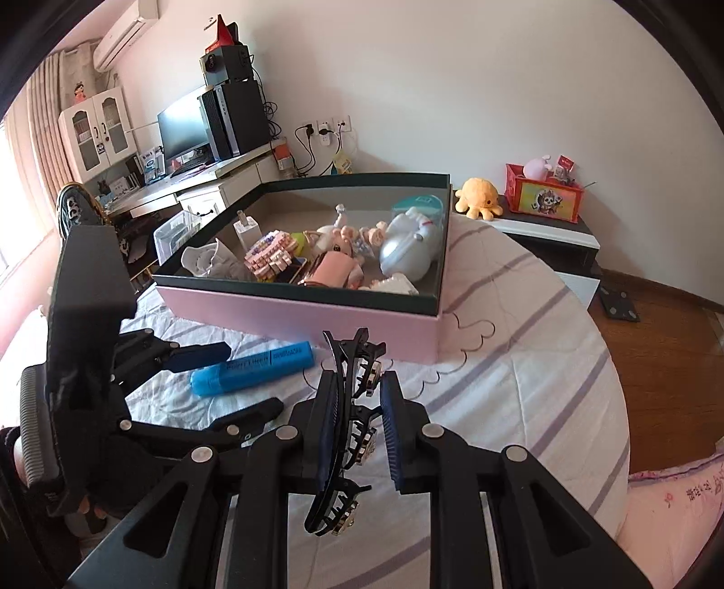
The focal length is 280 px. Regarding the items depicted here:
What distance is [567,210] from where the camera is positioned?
85.2 centimetres

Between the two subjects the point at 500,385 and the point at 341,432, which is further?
the point at 500,385

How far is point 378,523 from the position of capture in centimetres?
11.2

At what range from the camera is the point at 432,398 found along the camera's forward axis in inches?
6.37

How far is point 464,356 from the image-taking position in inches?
7.07

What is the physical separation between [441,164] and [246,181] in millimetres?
877

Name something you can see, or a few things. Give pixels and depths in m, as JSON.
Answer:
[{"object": "black hair clip", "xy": [351, 435], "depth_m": 0.104}, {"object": "white astronaut toy", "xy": [410, 245], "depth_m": 0.210}, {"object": "yellow plush octopus", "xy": [478, 197], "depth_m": 0.911}]

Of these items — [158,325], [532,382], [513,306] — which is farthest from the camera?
[158,325]

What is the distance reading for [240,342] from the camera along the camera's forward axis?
22.5 cm

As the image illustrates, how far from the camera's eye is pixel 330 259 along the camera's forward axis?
0.687 feet

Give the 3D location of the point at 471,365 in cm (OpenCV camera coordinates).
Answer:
(7.7, 3.7, 17.4)

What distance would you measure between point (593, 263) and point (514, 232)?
42.1cm

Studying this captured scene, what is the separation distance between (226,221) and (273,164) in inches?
42.08

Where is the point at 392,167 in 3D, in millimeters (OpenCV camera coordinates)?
(171, -680, 1204)

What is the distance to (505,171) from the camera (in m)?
1.027

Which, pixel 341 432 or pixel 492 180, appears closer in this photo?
pixel 341 432

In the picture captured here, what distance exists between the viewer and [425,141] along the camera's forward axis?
1.065 metres

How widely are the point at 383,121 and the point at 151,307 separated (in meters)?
1.207
